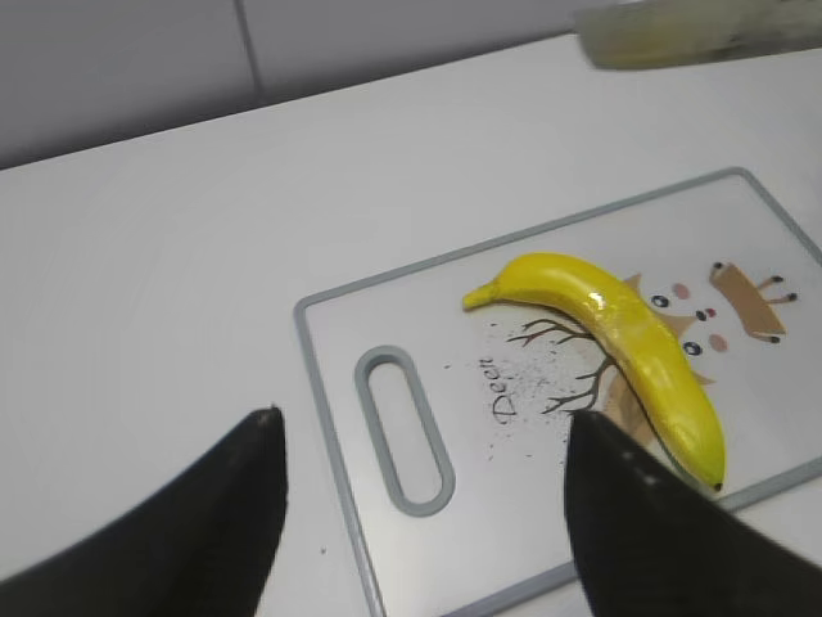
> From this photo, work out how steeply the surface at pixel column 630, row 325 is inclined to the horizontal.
9°
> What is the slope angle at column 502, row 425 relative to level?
1°
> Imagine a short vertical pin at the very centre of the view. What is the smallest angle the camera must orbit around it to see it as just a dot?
32°
